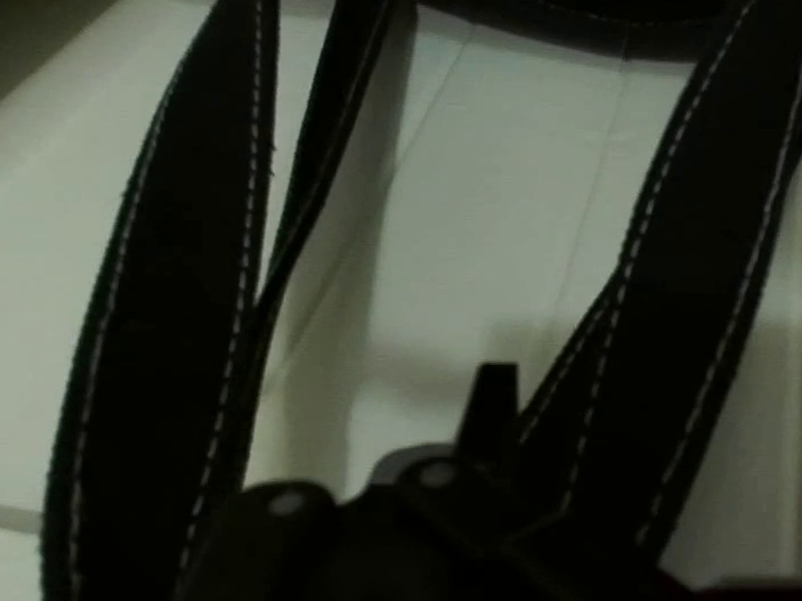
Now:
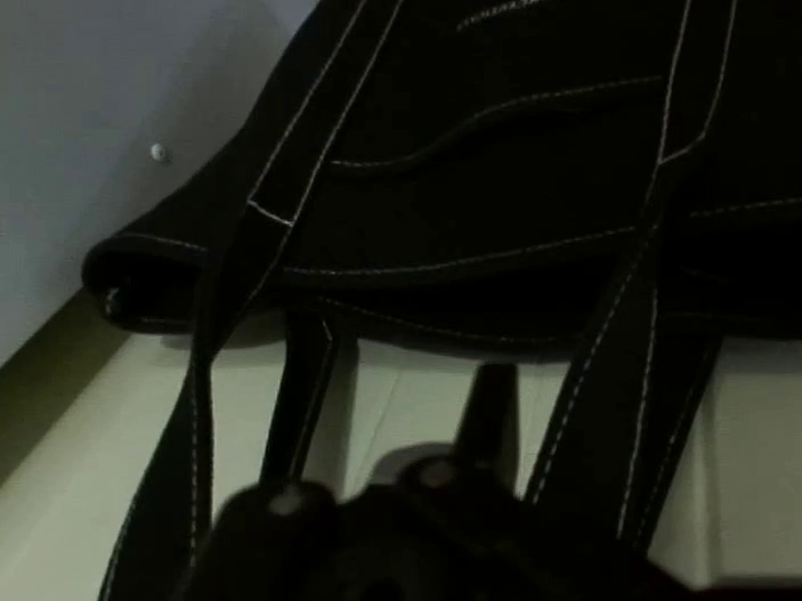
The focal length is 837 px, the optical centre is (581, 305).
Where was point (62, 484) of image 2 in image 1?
[78, 99]
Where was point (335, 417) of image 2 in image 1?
[391, 80]
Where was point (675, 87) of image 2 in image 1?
out of view
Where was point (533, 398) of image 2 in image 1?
[620, 92]
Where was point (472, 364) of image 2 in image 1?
[550, 48]
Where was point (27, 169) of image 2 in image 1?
out of view
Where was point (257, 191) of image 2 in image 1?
out of view
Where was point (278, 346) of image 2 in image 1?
out of view
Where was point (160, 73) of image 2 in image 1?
out of view
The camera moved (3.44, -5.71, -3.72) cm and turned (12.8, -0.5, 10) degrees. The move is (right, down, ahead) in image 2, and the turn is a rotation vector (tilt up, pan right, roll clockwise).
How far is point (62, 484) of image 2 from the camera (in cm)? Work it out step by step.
In image 1: (78, 99)
Lens distortion: small
Corrected for the turn = (78, 99) rotated by (-12.8, 0.5, -10) degrees = (85, 377)
Disparity in y = 377 − 484 = -107 px
Pixels from centre = 377 − 305 = 72 px
Depth = (focal length × move down − pixels from centre × move ahead) / disparity = (837 × (-5.71) − 72 × (-3.72)) / (-107) = (-4779.27 − (-267.84)) / (-107) = -4511.43 / (-107) = 42.2 cm
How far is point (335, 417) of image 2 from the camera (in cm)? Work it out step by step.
In image 1: (391, 80)
Lens distortion: small
Corrected for the turn = (391, 80) rotated by (-12.8, 0.5, -10) degrees = (385, 306)
Disparity in y = 306 − 417 = -111 px
Pixels from centre = 306 − 305 = 1 px
Depth = (focal length × move down − pixels from centre × move ahead) / disparity = (837 × (-5.71) − 1 × (-3.72)) / (-111) = (-4779.27 − (-3.72)) / (-111) = -4775.55 / (-111) = 43.0 cm
